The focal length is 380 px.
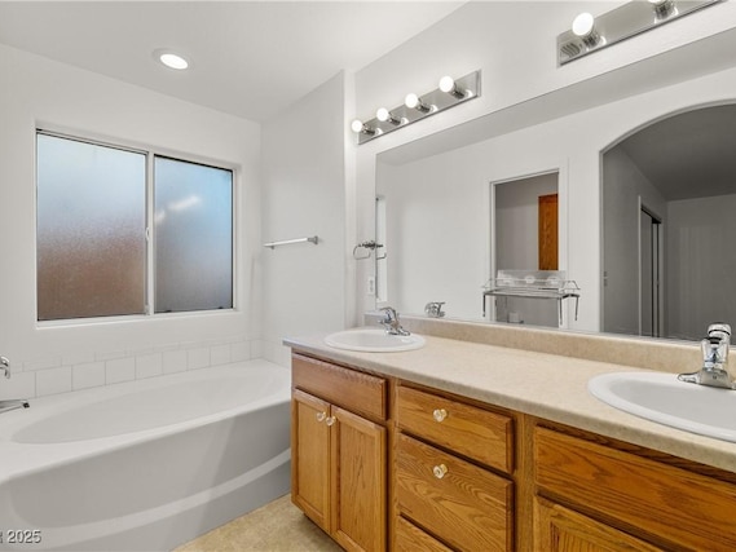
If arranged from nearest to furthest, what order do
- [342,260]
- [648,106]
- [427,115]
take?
1. [648,106]
2. [427,115]
3. [342,260]

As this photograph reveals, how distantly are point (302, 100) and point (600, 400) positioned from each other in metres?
2.52

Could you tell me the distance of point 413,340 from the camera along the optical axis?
1.75 m

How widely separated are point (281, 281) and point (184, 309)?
73cm

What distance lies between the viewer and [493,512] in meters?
0.99

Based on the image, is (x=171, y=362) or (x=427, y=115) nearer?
(x=427, y=115)

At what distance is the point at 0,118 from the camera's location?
205 cm

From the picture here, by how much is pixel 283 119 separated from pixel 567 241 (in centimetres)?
219

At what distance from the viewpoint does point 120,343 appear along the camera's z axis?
8.04 ft

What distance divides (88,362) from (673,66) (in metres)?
3.14

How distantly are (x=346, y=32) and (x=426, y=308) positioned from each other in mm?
1465

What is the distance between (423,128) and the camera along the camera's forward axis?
1949 mm

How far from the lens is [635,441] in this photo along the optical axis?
28.8 inches

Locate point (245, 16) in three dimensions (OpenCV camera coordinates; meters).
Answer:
(-0.57, -1.22, 1.79)

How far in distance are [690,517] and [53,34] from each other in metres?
3.01

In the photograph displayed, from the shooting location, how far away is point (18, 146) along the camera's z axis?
6.91 ft

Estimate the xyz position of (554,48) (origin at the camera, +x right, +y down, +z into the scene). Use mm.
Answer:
(721, -880, 1429)

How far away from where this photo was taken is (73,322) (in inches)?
92.3

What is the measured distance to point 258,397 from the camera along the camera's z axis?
104 inches

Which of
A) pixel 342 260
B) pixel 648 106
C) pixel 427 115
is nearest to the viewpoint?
pixel 648 106

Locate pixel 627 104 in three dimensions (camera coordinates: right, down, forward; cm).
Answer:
(92, -61, 129)

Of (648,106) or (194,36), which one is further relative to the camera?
(194,36)

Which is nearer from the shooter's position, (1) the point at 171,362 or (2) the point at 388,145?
(2) the point at 388,145
